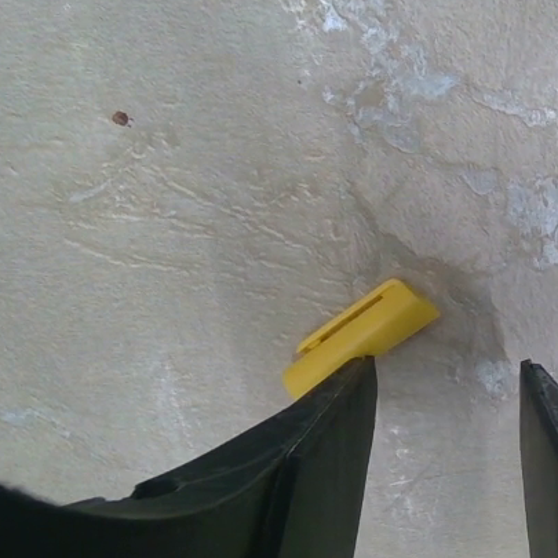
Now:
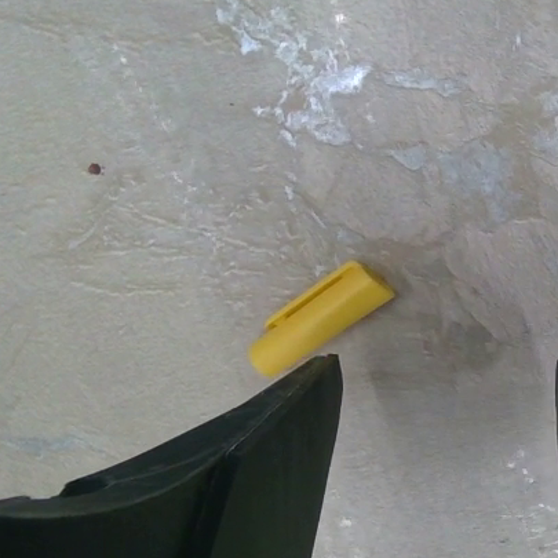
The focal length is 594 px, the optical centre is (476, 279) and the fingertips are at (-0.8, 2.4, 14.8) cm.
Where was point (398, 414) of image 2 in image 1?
[407, 434]
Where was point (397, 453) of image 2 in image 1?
[396, 472]
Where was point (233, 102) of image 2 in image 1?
[302, 80]
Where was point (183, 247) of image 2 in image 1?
[210, 226]
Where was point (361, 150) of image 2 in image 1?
[430, 163]
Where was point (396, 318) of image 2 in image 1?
[428, 341]
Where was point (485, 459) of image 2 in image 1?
[481, 487]
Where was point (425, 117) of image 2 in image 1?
[504, 143]
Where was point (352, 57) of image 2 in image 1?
[443, 63]
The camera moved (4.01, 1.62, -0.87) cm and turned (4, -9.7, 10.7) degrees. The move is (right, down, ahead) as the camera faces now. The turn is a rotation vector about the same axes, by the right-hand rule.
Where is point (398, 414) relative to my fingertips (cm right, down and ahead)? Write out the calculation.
Same point in image 1: (407, 434)
Lens distortion: small
Without the rotation = (407, 434) rotated by (-4, 9.7, -10.7) degrees = (541, 480)
Parallax in x = 541 - 398 = 143 px
Pixels from centre = 541 - 476 = 65 px
Depth = (focal length * move right - pixels from centre * move ahead) / parallax = (594 * 4.01 - 65 * (-0.87)) / 143 = (2381.94 - (-56.55)) / 143 = 2438.49 / 143 = 17.1 cm
Right of the camera = (x - centre x) * depth / focal length = (398 - 476) * 17.1 / 594 = -2.2 cm
Down from the camera = (y - centre y) * depth / focal length = (414 - 279) * 17.1 / 594 = 3.9 cm
From the fingertips = (right, down, depth) - fingertips = (-2.2, 3.9, 17.1) - (-0.8, 2.4, 14.8) = (-1.4, 1.5, 2.3) cm
Would the fingertips close on that exact spot? no
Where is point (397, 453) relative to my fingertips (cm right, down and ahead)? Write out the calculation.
Same point in image 1: (396, 472)
Lens distortion: small
Without the rotation = (396, 472) rotated by (-4, 9.7, -10.7) degrees = (538, 521)
Parallax in x = 538 - 397 = 141 px
Pixels from centre = 538 - 476 = 62 px
Depth = (focal length * move right - pixels from centre * move ahead) / parallax = (594 * 4.01 - 62 * (-0.87)) / 141 = (2381.94 - (-53.94)) / 141 = 2435.88 / 141 = 17.3 cm
Right of the camera = (x - centre x) * depth / focal length = (397 - 476) * 17.3 / 594 = -2.3 cm
Down from the camera = (y - centre y) * depth / focal length = (453 - 279) * 17.3 / 594 = 5.1 cm
From the fingertips = (right, down, depth) - fingertips = (-2.3, 5.1, 17.3) - (-0.8, 2.4, 14.8) = (-1.5, 2.7, 2.5) cm
Would the fingertips close on that exact spot? no
